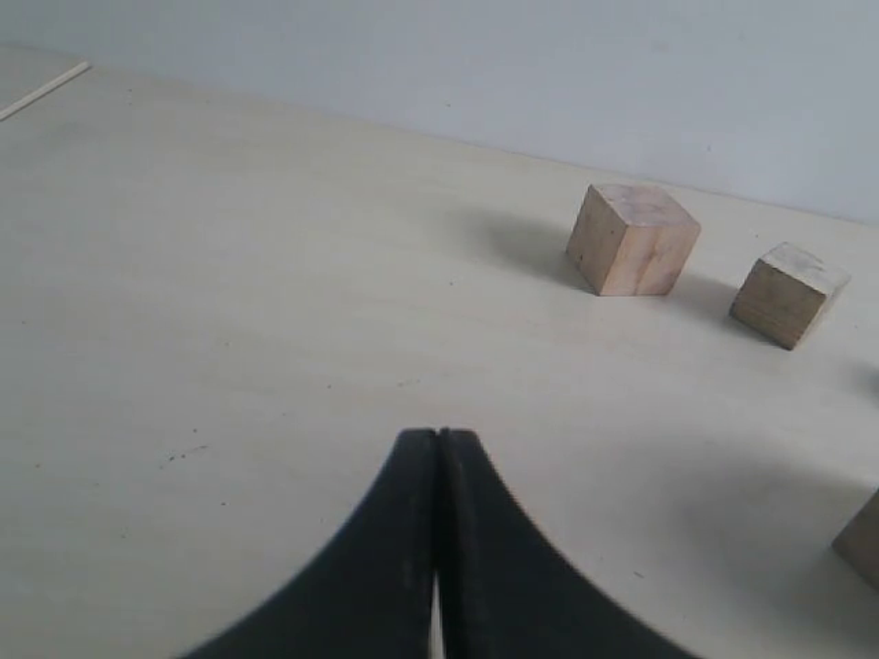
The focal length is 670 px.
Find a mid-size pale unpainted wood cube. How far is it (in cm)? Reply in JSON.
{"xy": [633, 239], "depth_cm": 44.9}
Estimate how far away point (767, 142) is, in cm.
64.7
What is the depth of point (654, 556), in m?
0.308
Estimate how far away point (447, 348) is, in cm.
40.9
